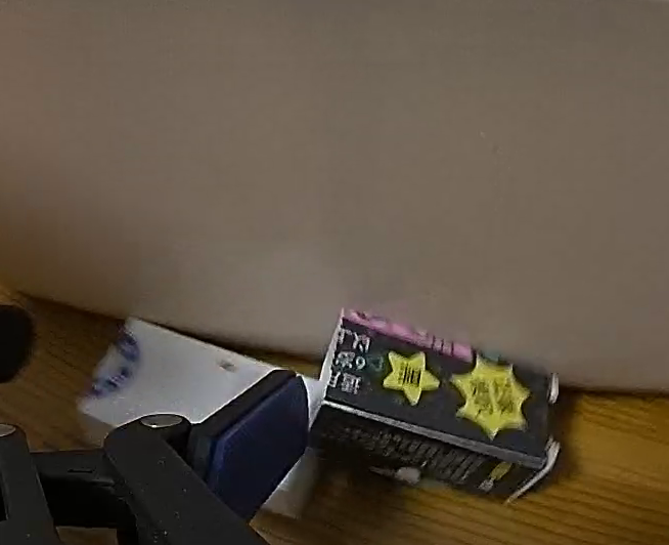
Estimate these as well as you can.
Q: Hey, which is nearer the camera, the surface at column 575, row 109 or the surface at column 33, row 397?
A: The surface at column 575, row 109
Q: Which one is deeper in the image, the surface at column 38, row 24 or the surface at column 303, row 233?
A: The surface at column 303, row 233
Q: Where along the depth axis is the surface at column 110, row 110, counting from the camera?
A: 14.1 cm
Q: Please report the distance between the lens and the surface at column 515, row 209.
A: 13.4 cm
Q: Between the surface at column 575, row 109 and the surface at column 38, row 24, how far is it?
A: 9.7 cm
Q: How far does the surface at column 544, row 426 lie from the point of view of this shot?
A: 16.0 cm
